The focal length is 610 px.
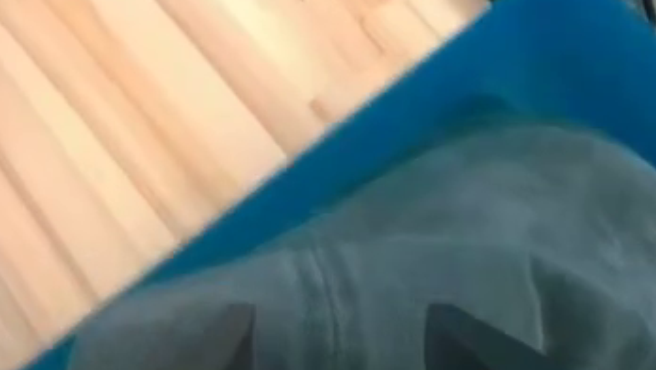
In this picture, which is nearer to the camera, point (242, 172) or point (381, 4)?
point (242, 172)

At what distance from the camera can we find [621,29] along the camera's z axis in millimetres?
237

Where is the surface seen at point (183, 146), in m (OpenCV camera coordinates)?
(-0.060, -0.016, 0.250)

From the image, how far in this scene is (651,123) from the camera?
0.816ft

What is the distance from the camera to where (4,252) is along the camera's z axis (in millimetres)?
219

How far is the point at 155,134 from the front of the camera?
9.80 inches

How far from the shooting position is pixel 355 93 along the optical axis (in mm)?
278

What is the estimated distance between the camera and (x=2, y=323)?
0.21m

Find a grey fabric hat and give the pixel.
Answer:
[447,289]

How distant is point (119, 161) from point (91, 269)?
0.04m

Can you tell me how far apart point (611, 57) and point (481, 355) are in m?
0.20

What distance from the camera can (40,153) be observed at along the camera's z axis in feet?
0.77

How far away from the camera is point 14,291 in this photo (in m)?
0.21

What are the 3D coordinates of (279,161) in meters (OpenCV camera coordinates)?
(-0.021, -0.009, 0.257)

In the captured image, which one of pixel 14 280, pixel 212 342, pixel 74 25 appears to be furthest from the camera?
pixel 74 25

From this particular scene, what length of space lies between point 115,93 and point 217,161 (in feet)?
0.17

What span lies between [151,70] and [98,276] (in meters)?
0.09

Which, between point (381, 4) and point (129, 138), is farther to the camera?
point (381, 4)
